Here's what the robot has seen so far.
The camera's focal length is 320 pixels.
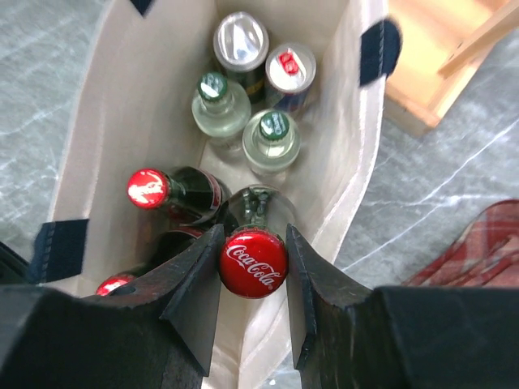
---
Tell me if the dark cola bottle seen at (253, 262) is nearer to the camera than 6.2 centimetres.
no
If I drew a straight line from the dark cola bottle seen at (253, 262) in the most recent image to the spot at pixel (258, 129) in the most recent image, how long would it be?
22.8 centimetres
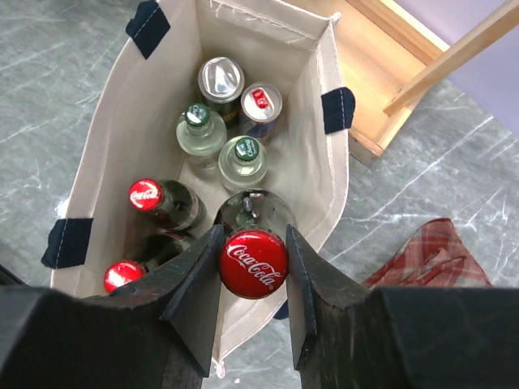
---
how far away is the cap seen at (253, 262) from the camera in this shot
12.1 centimetres
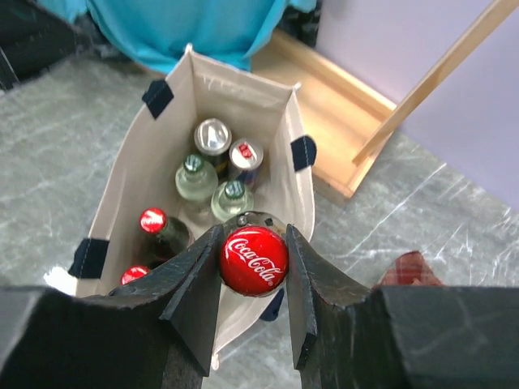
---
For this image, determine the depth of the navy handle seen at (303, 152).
35.8 centimetres
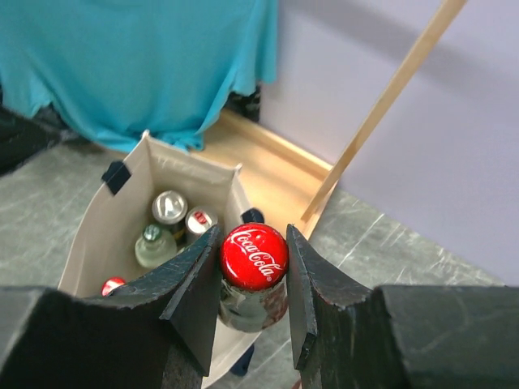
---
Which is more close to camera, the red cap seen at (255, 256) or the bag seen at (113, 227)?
the red cap
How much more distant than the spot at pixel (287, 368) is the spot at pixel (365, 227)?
18.4 centimetres
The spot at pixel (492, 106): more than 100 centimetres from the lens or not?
no
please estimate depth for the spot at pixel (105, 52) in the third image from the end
51.4 centimetres
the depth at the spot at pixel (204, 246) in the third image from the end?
11.4 centimetres
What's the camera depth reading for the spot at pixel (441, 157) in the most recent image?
60.3 centimetres
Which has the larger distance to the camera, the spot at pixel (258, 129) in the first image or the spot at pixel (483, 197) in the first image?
the spot at pixel (483, 197) in the first image
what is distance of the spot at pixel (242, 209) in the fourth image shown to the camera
42.2 centimetres
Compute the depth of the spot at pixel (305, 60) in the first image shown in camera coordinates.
32.6 centimetres
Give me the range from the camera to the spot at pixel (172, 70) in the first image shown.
29.5 centimetres
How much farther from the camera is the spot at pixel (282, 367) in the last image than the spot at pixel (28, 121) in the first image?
10.9 centimetres
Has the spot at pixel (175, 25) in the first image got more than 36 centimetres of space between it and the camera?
no
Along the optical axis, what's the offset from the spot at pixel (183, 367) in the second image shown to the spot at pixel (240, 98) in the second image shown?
32.0 centimetres
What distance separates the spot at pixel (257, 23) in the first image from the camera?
31.0 centimetres
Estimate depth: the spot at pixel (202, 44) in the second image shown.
37.2 centimetres
